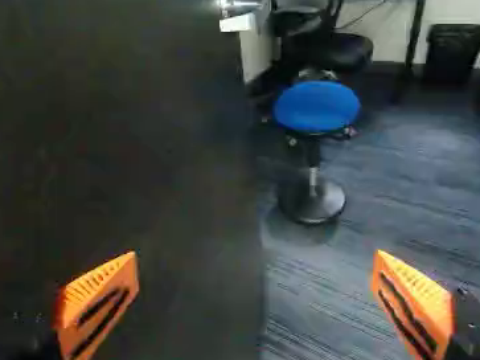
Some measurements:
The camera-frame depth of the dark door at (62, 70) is 17.7 cm.
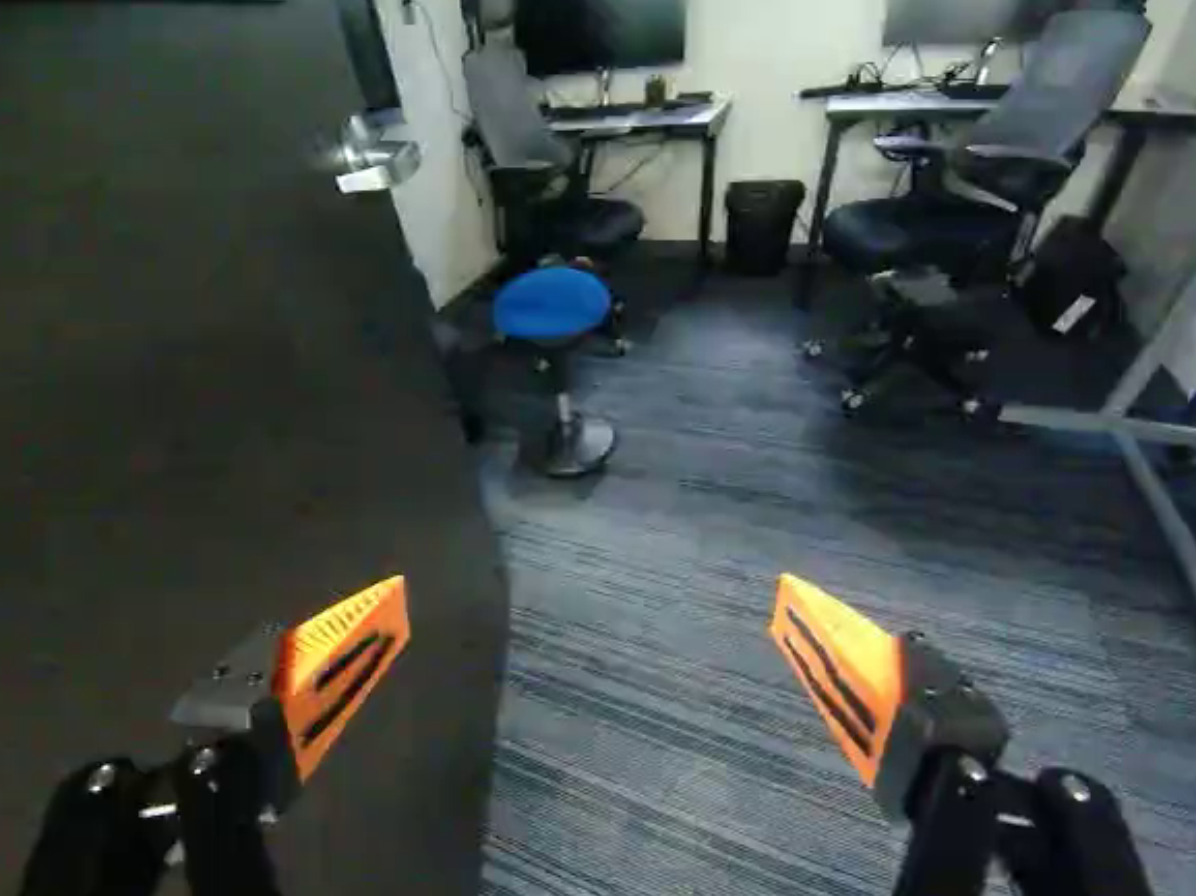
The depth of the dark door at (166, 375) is 30.8 cm.
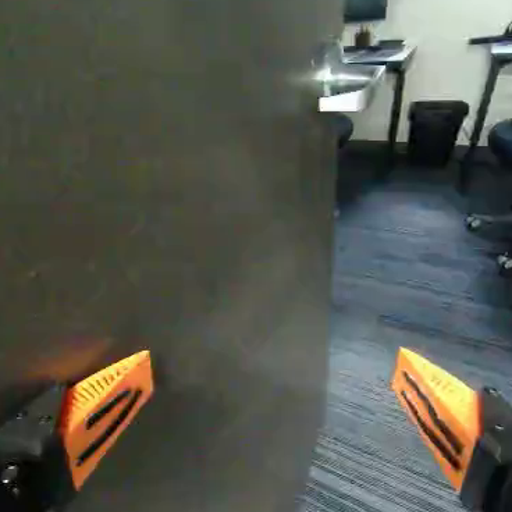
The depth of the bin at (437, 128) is 224.4 cm.
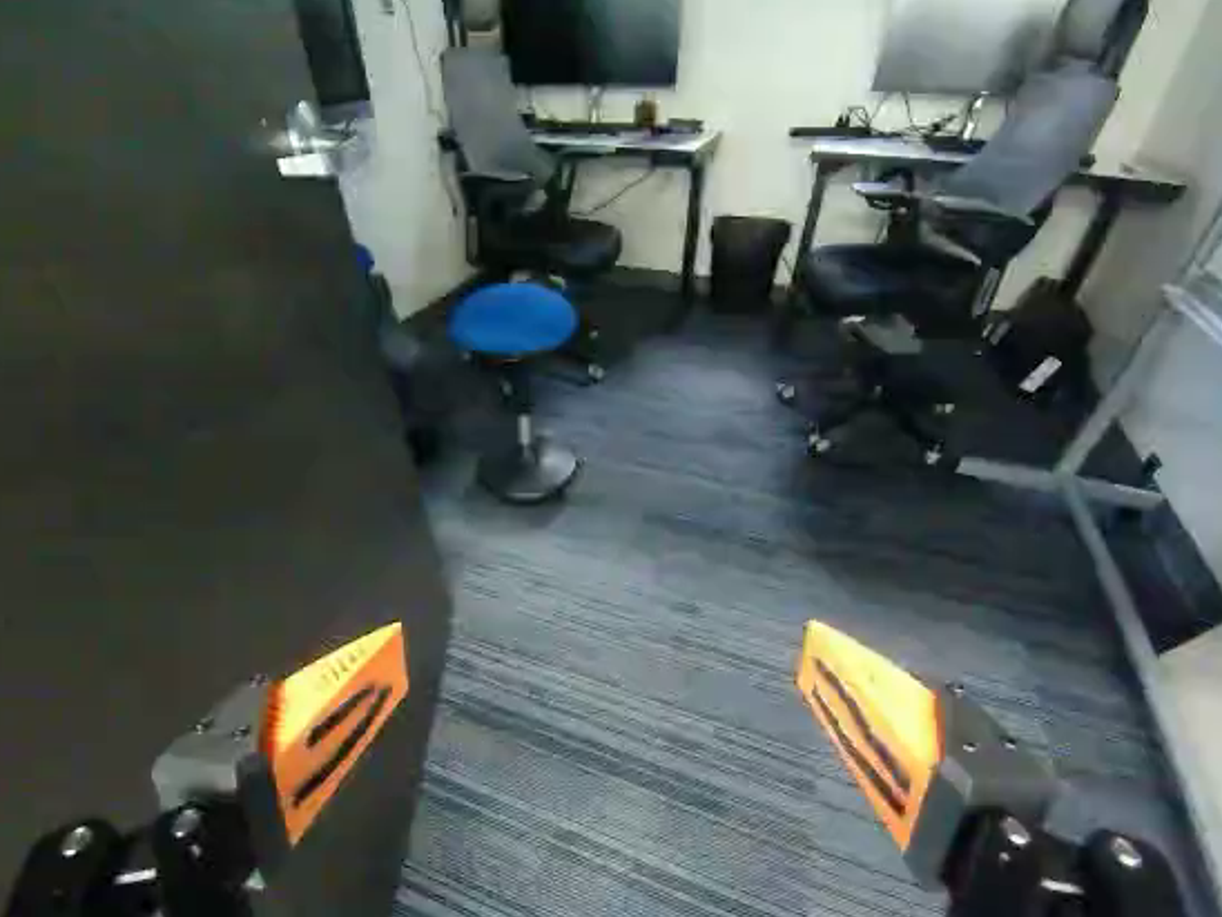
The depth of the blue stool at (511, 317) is 133.5 cm.
